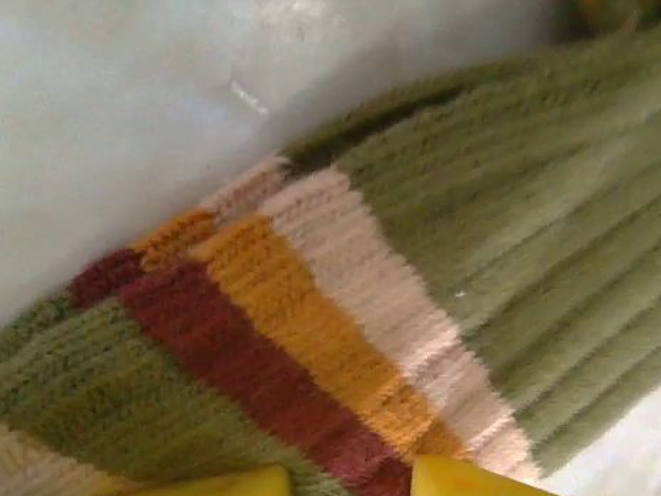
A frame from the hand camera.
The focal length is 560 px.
dist the point at x=275, y=66 to the sock located at x=570, y=258 (m):
0.050
distance from camera to the sock located at x=570, y=258 (m):
0.082
the point at x=524, y=476 vs the point at x=616, y=123 closest:
point at x=616, y=123
distance from camera to the point at x=275, y=66 (m):
0.064
the point at x=385, y=20 range from camera (m):
0.067
true distance the point at x=80, y=439 to the point at x=265, y=213 (m):
0.034
depth at the point at x=73, y=167 (m):
0.060
